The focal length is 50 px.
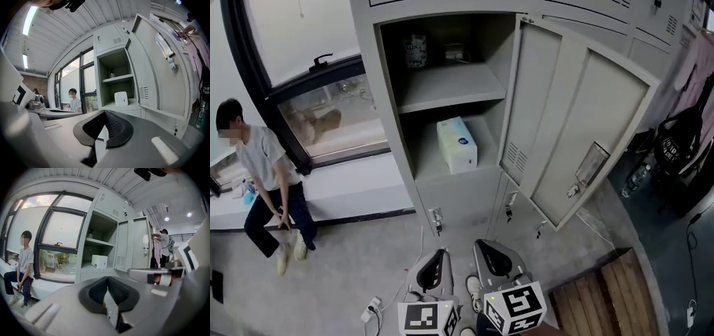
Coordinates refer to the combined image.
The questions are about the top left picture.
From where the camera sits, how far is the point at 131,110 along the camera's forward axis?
0.854ft

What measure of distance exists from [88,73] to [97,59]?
3.292 feet

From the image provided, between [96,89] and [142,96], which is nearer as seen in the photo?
[142,96]

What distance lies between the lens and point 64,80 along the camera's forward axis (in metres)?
1.857

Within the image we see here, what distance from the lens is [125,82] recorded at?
2.100ft

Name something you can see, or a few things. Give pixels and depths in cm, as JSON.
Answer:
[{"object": "white pack", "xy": [121, 98], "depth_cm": 29.5}]

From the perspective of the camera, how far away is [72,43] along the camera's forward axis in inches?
49.97

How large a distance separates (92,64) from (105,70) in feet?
2.791

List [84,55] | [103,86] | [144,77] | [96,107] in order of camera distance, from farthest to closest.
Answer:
[84,55] > [96,107] > [103,86] > [144,77]

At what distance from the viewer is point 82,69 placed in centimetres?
137.4

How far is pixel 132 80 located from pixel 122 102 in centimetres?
22.1

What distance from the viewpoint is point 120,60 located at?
1.632 ft

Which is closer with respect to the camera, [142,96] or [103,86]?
[142,96]

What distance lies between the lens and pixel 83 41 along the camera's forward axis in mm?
1162

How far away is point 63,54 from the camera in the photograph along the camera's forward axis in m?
1.491

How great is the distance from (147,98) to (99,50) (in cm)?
48.3

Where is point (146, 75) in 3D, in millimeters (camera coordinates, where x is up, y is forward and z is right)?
(40, 180, 180)

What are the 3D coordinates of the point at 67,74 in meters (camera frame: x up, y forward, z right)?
(0.426, 1.788, -1.597)
